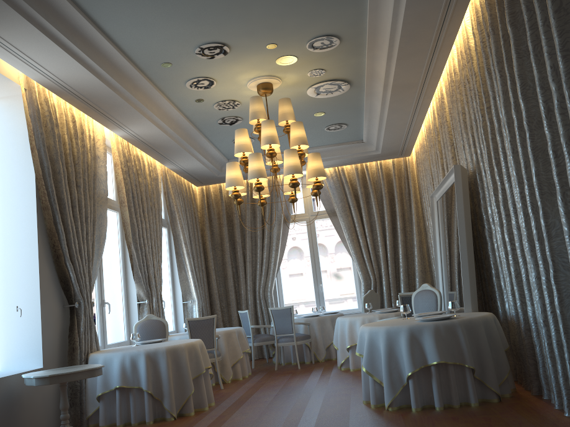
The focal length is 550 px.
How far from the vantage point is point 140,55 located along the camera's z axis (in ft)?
21.7

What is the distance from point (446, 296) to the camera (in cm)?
841

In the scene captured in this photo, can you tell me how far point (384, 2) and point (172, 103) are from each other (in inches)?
144

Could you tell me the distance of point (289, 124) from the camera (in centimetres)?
775

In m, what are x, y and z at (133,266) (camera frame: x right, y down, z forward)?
(-2.43, 0.85, 8.80)

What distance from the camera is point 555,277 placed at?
14.8 ft

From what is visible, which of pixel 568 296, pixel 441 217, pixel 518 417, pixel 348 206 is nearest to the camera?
pixel 568 296

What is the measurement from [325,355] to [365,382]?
433cm

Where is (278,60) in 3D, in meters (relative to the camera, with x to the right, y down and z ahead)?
(-0.09, -2.01, 7.22)

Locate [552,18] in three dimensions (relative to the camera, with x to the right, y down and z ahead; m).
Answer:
(1.91, -1.39, 3.96)

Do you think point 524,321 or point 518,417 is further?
point 524,321

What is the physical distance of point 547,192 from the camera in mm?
4611

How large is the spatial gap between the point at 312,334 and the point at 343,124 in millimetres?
4015

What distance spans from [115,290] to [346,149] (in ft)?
18.3

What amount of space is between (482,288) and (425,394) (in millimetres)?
2301

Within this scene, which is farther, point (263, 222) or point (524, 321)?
point (263, 222)

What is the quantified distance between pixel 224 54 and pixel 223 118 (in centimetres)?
242

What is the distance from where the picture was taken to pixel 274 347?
1089cm

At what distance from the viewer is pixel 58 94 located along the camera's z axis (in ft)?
22.4

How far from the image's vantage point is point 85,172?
749cm

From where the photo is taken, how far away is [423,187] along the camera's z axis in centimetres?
1154

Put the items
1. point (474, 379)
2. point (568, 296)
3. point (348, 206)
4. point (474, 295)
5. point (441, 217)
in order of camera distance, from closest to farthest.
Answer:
point (568, 296), point (474, 379), point (474, 295), point (441, 217), point (348, 206)

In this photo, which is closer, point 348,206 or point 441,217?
point 441,217
